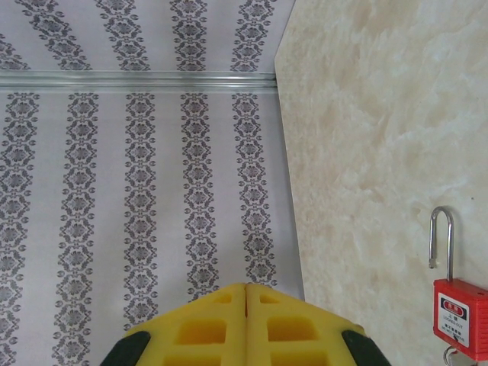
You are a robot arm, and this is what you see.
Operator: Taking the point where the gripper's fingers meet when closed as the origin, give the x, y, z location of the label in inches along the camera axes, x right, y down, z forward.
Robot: [6.2, 2.6, 5.1]
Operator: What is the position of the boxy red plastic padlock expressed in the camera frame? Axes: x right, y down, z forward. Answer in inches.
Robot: [6.2, 3.3, 8.5]
